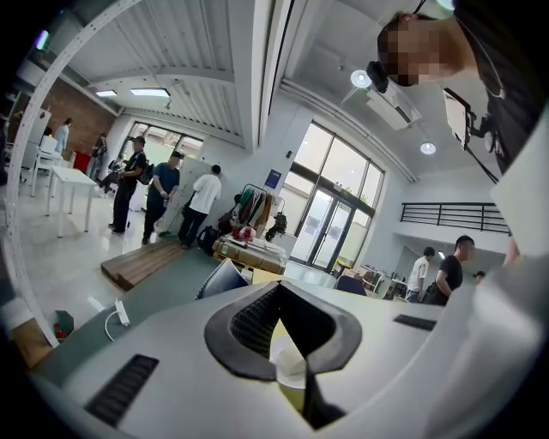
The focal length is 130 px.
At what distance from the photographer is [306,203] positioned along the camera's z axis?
379.6 cm

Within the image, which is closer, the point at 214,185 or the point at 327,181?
the point at 214,185

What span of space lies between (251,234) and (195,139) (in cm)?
338.2

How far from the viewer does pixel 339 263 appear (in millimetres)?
3869

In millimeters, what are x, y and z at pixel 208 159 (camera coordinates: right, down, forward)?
(-1759, -1514, 2962)

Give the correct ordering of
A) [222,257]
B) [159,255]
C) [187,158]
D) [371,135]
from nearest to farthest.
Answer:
[159,255], [222,257], [187,158], [371,135]

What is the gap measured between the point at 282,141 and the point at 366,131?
108.05 inches

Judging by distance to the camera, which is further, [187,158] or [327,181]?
[327,181]

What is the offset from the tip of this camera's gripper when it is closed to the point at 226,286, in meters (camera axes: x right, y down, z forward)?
(-0.169, 0.165, 0.263)

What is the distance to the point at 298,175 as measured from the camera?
12.021ft

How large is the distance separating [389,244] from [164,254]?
652.4 cm

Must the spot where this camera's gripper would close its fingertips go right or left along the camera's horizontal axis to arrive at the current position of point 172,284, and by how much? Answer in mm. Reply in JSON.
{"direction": "left", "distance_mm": 1126}

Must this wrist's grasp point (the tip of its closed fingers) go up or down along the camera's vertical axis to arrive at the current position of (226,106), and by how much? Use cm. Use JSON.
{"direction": "up", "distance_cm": 223.5}

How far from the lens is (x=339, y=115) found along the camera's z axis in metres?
3.08

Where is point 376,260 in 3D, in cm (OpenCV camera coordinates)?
(365.9, 153.4, 397.9)

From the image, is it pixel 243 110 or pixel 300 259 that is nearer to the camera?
pixel 243 110

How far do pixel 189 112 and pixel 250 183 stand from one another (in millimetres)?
2528

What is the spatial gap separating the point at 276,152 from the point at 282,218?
1.80 metres

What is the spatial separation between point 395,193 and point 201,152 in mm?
6767

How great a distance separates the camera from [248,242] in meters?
2.25

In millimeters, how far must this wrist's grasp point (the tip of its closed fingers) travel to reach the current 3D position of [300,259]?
4014

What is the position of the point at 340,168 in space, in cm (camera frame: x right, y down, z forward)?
(213.1, -165.9, 389.2)

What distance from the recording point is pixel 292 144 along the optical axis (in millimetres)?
3339

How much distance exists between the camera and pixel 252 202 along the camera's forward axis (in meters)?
2.74

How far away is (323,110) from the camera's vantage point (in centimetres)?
310.4

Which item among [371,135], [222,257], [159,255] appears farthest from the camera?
[371,135]

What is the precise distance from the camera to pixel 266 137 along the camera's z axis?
318.7cm
